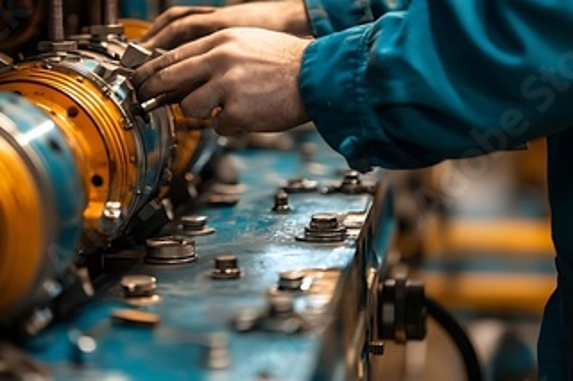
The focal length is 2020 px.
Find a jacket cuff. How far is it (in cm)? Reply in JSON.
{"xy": [341, 95], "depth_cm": 209.3}
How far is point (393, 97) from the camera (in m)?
2.050
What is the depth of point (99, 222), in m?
2.045
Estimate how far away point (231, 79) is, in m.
2.137
